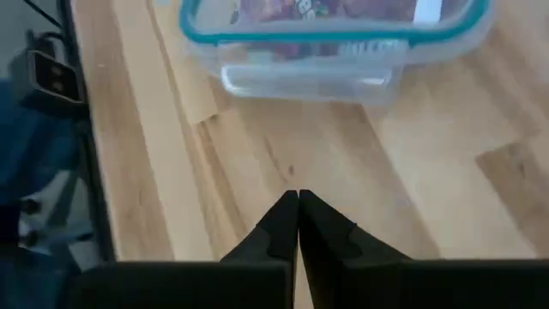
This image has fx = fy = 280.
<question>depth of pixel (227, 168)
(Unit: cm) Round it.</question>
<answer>22 cm</answer>
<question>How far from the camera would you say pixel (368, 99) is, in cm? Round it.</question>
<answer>20 cm</answer>
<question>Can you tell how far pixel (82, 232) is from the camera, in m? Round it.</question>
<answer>0.24 m</answer>
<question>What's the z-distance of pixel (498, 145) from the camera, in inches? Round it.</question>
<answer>7 in</answer>
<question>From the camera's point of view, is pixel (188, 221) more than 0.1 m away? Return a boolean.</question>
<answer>True</answer>
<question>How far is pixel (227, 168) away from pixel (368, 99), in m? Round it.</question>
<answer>0.12 m</answer>
